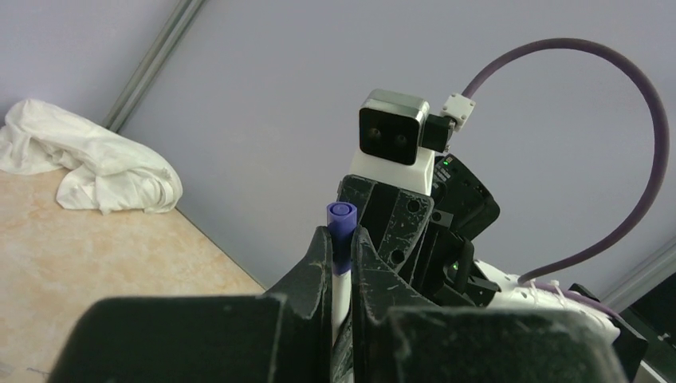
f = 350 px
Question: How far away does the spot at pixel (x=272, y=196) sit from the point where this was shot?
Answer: 0.761 meters

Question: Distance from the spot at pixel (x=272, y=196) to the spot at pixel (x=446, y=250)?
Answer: 0.519 meters

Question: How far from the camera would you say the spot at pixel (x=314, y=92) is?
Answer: 0.709 meters

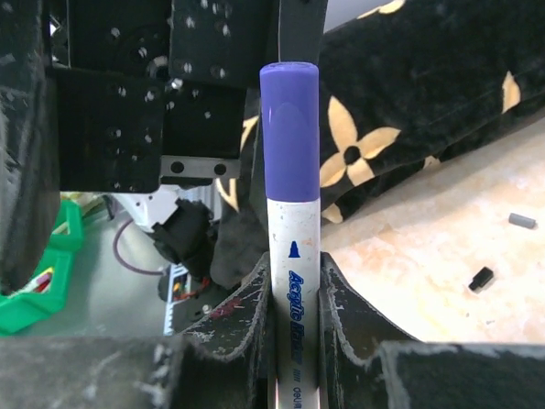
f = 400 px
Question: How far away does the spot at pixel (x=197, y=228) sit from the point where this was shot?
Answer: 0.592 meters

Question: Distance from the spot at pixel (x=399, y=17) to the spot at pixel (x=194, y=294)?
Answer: 0.526 meters

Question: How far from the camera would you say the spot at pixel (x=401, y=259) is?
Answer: 0.540 meters

